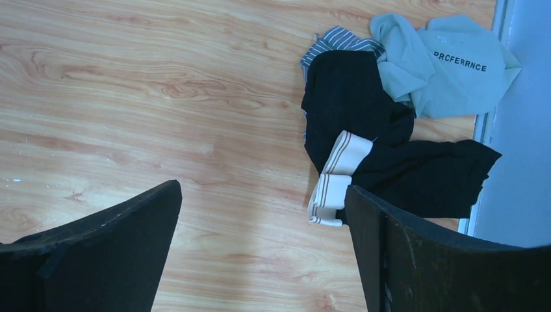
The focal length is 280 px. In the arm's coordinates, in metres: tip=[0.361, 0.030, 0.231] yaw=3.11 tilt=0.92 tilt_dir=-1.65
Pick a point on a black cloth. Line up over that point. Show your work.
Black cloth: pixel (425, 175)
Spot straight below the gripper: (258, 174)
Gap right in the image ≈ 0.211 m
Gap up in the image ≈ 0.000 m
Image right, in the arm's axes = (cos(yaw), sin(yaw)) = (cos(3.11), sin(3.11)) = (-1.000, 0.032)
Image up, in the arm's axes = (-sin(yaw), cos(yaw)) = (-0.032, -1.000)
Move = gap right × image right + gap up × image up = 0.211 × (-1.000, 0.032) + 0.000 × (-0.032, -1.000) = (-0.211, 0.007) m
Goal = tip + move = (0.361, 0.030) + (-0.211, 0.007) = (0.150, 0.037) m
Length of the move = √((-0.211)² + 0.007²) = 0.211 m
Lined up before moving (within 0.02 m)? 0.211 ≥ 0.02, so no
